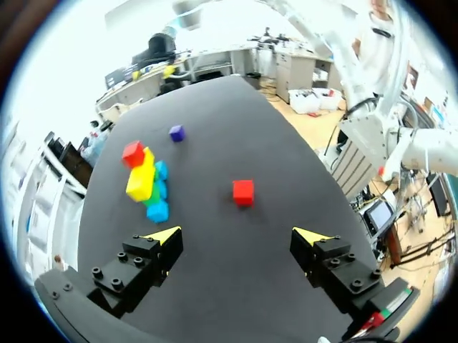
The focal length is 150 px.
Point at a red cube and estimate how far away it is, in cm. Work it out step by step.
Position in the image: (244, 187)
Edge pixels: (243, 180), (243, 206)
Span in pixels = 206 - 180 = 26 px
Real span ≈ 4.3 cm
Depth = focal length · real span / span in pixels = 150 · 4.3 / 26 = 24.8 cm
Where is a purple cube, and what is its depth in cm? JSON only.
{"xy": [177, 131], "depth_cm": 36.0}
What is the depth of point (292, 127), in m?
0.374
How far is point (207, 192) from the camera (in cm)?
28.0
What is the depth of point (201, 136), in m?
0.384
